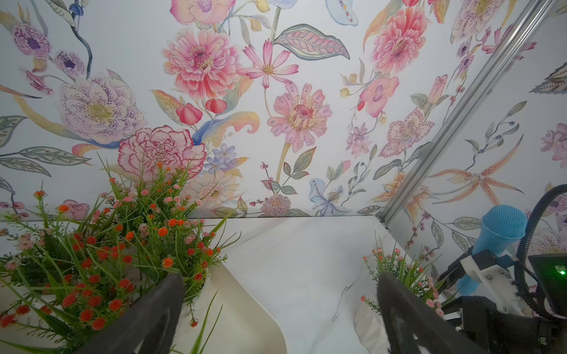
For alignment with the loose pot near <368, 321>, what lateral step should the arm take (cm)? Roughly is fine.
17 right
how far do I still have to push forward to be even with the loose pot near <368, 321>
[cm] Roughly is fine. Just the number.
15
Would the gripper still be short of the blue microphone near <503, 227> after advancing 10 centimeters in the direction it points? Answer yes or no.
Yes
by how far is the loose pot near <368, 321> above or below the gripper axis in the wrist cam image
[cm] Roughly is fine.
32 down
Determine the left-right offset of the blue microphone near <503, 227> from the fingertips. [cm] Roughly is fine.
35 right
